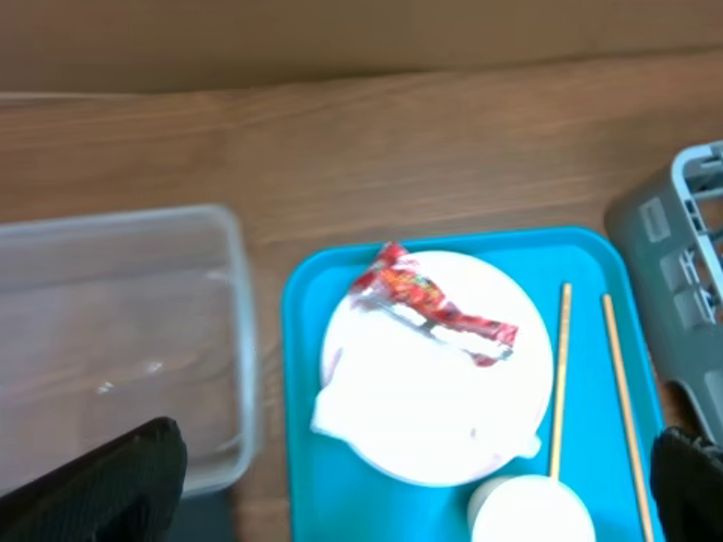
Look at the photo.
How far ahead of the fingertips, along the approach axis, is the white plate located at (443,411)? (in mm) 240 mm.
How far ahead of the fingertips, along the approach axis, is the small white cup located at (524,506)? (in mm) 141 mm.
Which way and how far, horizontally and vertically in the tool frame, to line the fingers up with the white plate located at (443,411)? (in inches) Right 0.7 in / down 8.2 in.
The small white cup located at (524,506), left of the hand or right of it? Right.
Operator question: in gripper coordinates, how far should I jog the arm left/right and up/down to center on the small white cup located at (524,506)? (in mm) Right 66 mm / down 197 mm.
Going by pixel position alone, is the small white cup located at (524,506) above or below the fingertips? Below.
